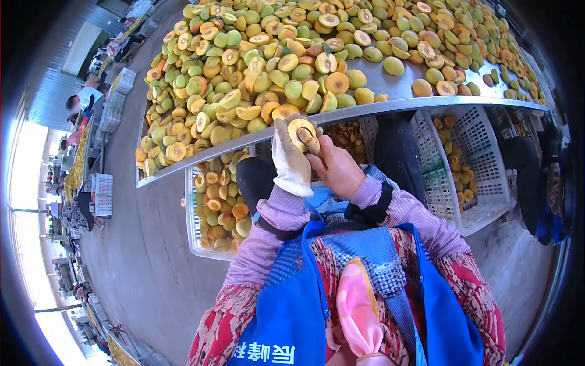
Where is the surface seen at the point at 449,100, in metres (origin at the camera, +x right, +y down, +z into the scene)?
(0.410, -0.230, 0.309)

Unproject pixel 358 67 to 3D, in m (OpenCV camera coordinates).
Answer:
(0.199, -0.359, 0.437)

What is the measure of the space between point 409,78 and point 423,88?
0.193 feet

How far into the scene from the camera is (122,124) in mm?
1574

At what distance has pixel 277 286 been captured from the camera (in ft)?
0.666

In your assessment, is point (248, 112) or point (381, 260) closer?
point (381, 260)

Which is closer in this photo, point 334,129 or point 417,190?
point 417,190

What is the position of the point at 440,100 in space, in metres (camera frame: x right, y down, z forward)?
(0.379, -0.227, 0.319)

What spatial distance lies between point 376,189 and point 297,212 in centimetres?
13.3

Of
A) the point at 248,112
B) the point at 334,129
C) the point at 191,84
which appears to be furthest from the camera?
the point at 334,129

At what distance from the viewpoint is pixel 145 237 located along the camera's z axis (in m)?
1.237

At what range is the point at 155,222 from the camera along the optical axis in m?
1.200

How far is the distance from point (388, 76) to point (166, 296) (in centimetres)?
203.0

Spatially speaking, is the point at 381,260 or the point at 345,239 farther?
the point at 345,239

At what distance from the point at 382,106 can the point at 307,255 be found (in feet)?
1.224

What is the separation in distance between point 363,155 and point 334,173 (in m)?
0.567

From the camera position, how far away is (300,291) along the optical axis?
179mm

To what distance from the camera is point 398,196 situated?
0.862ft

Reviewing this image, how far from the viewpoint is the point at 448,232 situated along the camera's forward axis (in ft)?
0.704

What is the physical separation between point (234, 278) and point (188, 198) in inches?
23.72

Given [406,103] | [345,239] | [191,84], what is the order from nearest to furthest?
[345,239], [406,103], [191,84]

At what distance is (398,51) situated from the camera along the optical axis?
1.192 ft

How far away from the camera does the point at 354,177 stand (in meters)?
0.278
